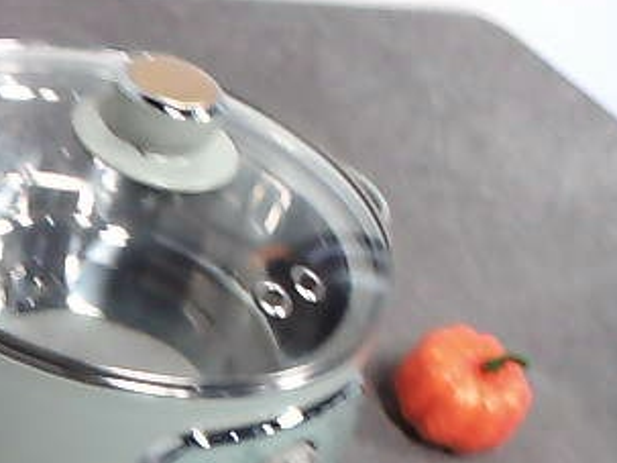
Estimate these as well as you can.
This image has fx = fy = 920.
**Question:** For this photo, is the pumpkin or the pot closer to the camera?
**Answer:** The pot.

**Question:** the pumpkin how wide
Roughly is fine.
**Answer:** 3 in.

